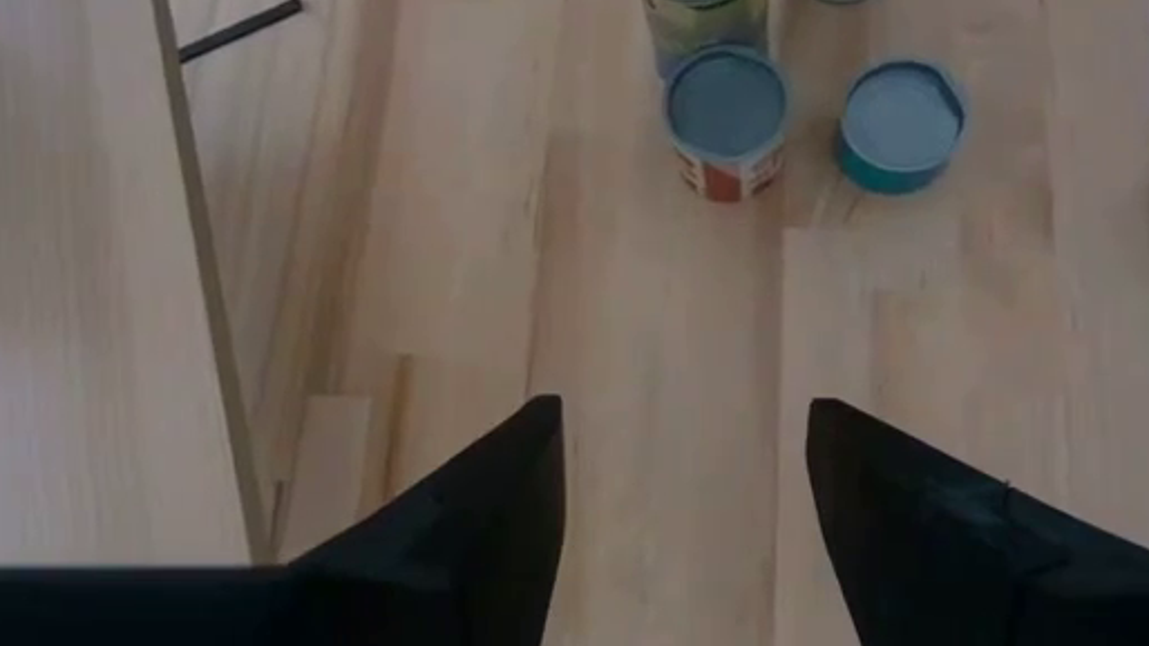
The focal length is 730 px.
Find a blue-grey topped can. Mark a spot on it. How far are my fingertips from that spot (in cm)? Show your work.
Where the fingertips would meet: pixel (700, 438), depth ≈ 11.0 cm
Blue-grey topped can: pixel (904, 117), depth ≈ 37.7 cm
Ahead = object depth - fingertip depth = 37.7 - 11.0 = 26.7 cm
Right of the fingertips ≈ 13.2 cm
Down from the fingertips ≈ -12.1 cm
Total distance = sqrt(ahead^2 + right^2 + down^2) = sqrt(26.7^2 + 13.2^2 + (-12.1)^2) = 32.1 cm
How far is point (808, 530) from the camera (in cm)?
36.8
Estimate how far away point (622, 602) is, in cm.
37.4
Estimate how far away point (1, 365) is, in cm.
29.0
